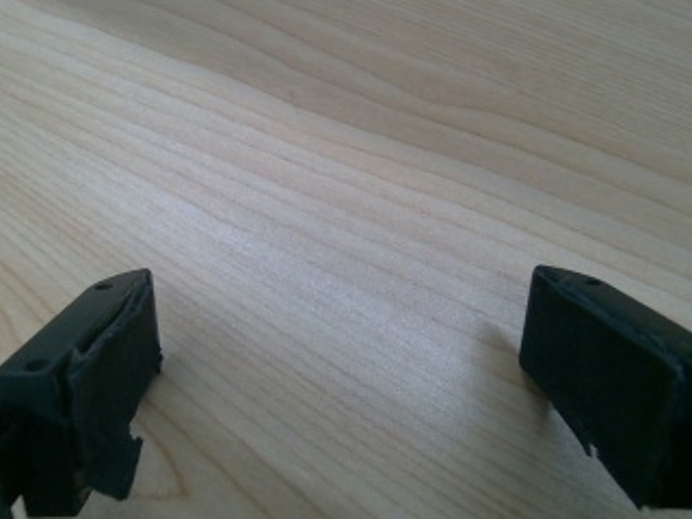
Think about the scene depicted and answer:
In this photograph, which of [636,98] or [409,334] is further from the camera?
[636,98]

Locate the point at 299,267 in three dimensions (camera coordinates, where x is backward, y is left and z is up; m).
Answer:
(-0.113, 0.011, -0.002)

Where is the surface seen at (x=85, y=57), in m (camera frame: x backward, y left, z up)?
(-0.142, 0.083, 0.065)

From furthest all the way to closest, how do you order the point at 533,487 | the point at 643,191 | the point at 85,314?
the point at 643,191 > the point at 533,487 > the point at 85,314

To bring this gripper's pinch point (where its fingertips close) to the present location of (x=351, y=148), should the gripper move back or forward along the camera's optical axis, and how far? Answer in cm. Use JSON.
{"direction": "forward", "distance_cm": 1.9}

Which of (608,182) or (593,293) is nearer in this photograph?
(593,293)

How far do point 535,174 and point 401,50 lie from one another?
0.194 feet

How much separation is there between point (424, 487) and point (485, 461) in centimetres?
1.4

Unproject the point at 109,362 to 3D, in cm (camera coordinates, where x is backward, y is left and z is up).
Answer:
(-6.5, 3.4, -1.5)

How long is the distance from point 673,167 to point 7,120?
0.190m

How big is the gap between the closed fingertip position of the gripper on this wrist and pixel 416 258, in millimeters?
20

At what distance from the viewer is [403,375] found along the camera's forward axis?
10.3 centimetres

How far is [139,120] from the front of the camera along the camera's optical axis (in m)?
0.131

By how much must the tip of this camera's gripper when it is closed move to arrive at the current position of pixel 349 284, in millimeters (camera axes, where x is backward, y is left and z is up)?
(1, -2, 1)

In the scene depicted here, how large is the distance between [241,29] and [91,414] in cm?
13.5

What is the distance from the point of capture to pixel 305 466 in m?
0.092

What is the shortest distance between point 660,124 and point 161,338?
15.1 cm

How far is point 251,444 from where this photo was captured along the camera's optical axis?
0.093m

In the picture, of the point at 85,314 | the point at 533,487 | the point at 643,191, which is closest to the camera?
the point at 85,314

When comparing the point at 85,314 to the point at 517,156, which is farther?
the point at 517,156

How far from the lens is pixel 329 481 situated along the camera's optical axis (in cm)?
9.2

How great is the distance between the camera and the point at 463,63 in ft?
0.501

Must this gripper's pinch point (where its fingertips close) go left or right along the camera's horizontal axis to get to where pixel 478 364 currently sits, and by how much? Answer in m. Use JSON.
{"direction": "right", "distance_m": 0.031}

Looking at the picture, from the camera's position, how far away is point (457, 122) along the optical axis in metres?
0.140

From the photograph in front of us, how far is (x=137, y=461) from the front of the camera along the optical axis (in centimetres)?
8.8

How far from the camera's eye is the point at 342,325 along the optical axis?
0.107 m

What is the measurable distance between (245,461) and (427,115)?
0.105 m
